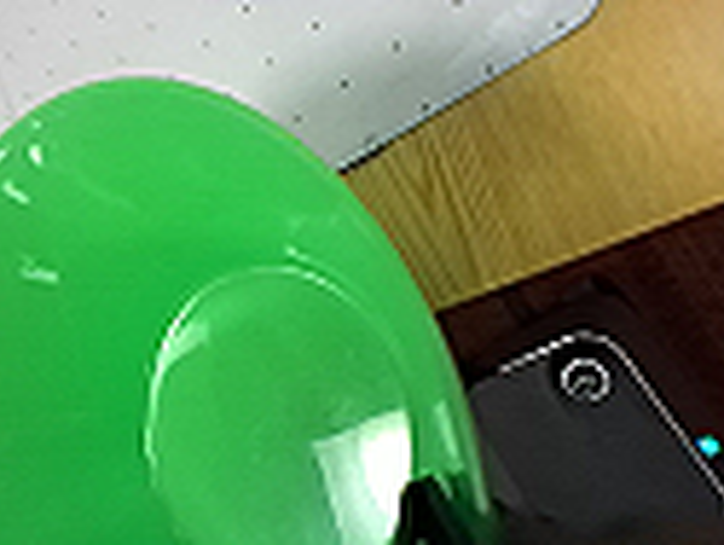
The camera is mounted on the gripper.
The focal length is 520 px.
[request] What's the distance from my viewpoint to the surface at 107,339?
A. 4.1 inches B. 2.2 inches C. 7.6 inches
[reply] C
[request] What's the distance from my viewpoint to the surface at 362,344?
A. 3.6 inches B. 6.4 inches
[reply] B
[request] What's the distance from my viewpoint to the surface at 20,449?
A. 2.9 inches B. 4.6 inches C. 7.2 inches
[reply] C
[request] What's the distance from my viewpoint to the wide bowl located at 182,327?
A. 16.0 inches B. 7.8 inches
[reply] B
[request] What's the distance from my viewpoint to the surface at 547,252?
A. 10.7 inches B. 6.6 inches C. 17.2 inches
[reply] B
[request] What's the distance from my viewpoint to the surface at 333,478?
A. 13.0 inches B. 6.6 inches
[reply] B
